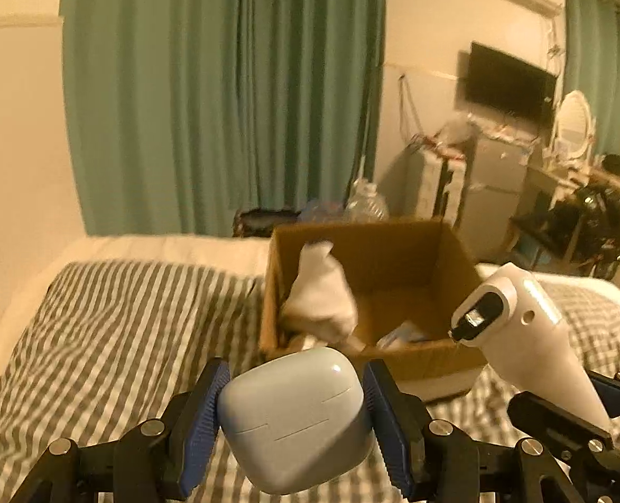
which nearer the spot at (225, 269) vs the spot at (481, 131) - The spot at (225, 269)
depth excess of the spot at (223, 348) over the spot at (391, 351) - 11.3cm
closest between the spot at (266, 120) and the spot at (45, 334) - The spot at (45, 334)
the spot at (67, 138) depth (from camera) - 56.8cm
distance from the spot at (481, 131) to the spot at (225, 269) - 179.4cm
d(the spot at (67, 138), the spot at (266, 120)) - 165.2cm
